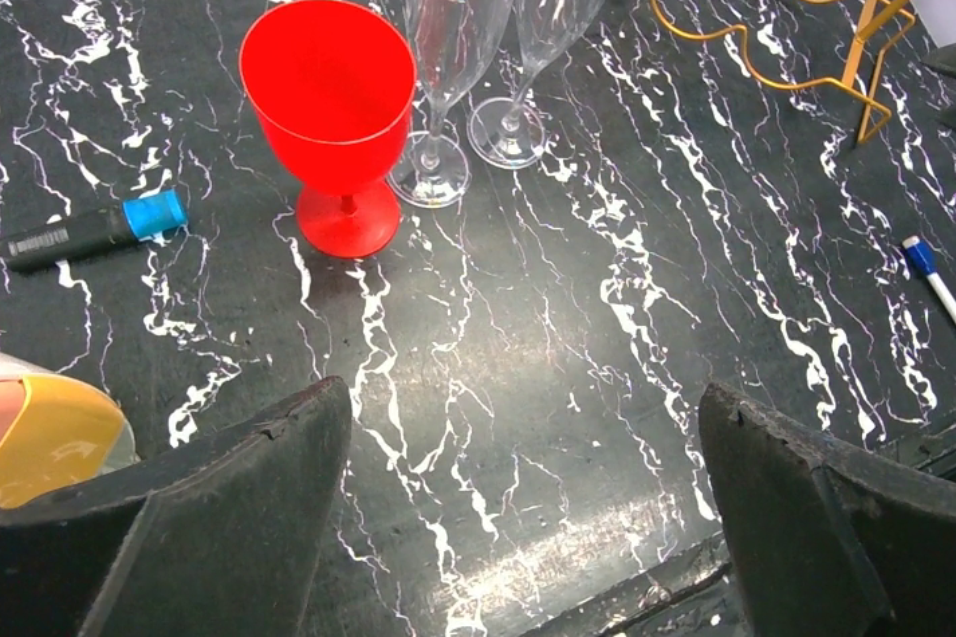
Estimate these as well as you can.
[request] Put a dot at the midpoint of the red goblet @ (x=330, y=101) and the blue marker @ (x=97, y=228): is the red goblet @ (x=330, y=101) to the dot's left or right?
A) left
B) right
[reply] B
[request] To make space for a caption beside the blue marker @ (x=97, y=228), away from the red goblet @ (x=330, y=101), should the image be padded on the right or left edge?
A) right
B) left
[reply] B
